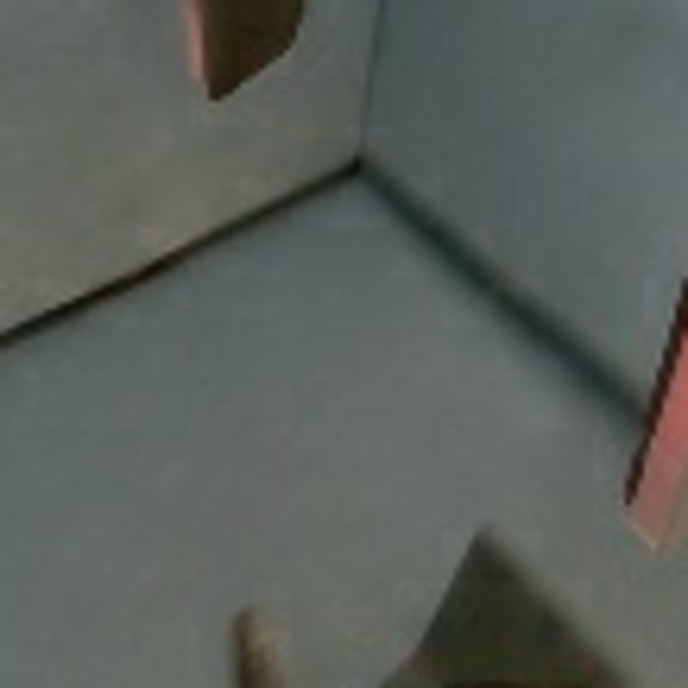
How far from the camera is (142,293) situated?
1.532ft

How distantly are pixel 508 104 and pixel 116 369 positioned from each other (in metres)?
0.21

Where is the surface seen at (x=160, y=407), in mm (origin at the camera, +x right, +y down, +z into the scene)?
(-77, 20, 420)

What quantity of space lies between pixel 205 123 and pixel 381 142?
9.7 cm

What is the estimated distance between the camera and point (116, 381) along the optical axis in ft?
1.40

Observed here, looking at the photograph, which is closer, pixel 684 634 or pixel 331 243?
pixel 684 634

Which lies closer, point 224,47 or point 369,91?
point 224,47

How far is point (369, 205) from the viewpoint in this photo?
0.53m

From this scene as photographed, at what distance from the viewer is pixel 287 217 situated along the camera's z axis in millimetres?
514

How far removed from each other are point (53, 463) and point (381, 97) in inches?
9.33

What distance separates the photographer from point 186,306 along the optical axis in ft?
1.52

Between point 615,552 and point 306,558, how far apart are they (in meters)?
0.12

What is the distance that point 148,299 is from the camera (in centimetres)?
46.4

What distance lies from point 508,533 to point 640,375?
89 millimetres

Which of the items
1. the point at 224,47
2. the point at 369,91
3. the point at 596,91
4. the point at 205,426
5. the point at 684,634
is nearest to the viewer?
the point at 224,47

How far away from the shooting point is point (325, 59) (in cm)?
52.8

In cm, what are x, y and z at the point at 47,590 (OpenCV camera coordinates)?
(-10.7, 6.7, 35.6)

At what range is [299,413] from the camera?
1.383 ft

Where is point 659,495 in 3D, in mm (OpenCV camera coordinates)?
(41, 15, 126)

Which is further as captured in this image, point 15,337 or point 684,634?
point 15,337

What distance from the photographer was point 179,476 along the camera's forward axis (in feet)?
1.29

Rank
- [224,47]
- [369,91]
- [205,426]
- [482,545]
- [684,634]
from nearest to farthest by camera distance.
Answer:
[224,47] → [482,545] → [684,634] → [205,426] → [369,91]

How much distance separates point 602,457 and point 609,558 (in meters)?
0.04
